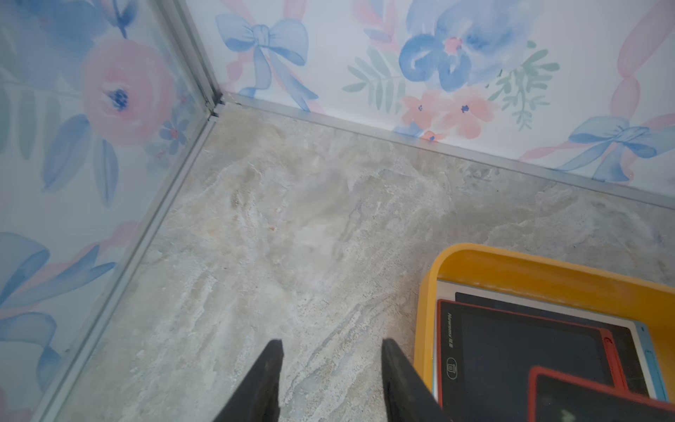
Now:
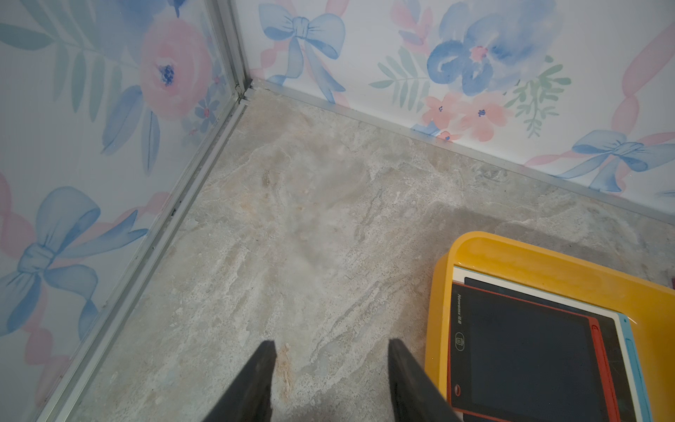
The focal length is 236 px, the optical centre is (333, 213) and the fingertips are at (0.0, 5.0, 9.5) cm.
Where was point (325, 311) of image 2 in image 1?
[300, 342]
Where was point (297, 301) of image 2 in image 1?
[270, 334]
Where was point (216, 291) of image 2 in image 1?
[181, 328]
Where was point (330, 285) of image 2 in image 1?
[306, 312]
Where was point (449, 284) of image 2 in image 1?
[432, 305]
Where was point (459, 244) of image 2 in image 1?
[442, 259]
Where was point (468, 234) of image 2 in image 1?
[453, 247]
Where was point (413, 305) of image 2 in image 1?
[399, 328]
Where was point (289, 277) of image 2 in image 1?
[261, 306]
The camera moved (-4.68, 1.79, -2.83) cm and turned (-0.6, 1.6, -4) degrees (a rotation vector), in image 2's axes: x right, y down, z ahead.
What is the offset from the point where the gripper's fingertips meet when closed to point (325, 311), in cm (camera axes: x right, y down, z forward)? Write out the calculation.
Match in image 1: (300, 342)
Lens distortion: small
With the camera's turn undone = (300, 342) rotated by (0.6, -1.6, 4) degrees = (285, 337)
Shift in x = 285 − 325 = -40 px
Pixels from centre = 285 − 333 = -48 px
Depth = (focal length × move right − pixels from centre × move ahead) / shift = (236 × (-4.68) − (-48) × (-2.83)) / (-40) = (-1104.48 − 135.84) / (-40) = -1240.32 / (-40) = 31.0 cm
Right of the camera ≈ -1.1 cm
Down from the camera ≈ 12.0 cm
From the fingertips = (right, down, depth) − fingertips = (-1.1, 12.0, 31.0) − (0.0, 5.0, 9.5) = (-1.1, 7.0, 21.5) cm
Between the fingers? no
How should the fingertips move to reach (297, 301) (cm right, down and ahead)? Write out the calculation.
Match in image 1: (270, 334)
Lens distortion: small
With the camera's turn undone = (270, 334) rotated by (0.6, -1.6, 4) degrees = (255, 327)
Shift in x = 255 − 297 = -42 px
Pixels from centre = 255 − 333 = -78 px
Depth = (focal length × move right − pixels from centre × move ahead) / shift = (236 × (-4.68) − (-78) × (-2.83)) / (-42) = (-1104.48 − 220.74) / (-42) = -1325.22 / (-42) = 31.6 cm
Right of the camera ≈ -4.7 cm
Down from the camera ≈ 11.1 cm
From the fingertips = (right, down, depth) − fingertips = (-4.7, 11.1, 31.6) − (0.0, 5.0, 9.5) = (-4.7, 6.1, 22.1) cm
Between the fingers? no
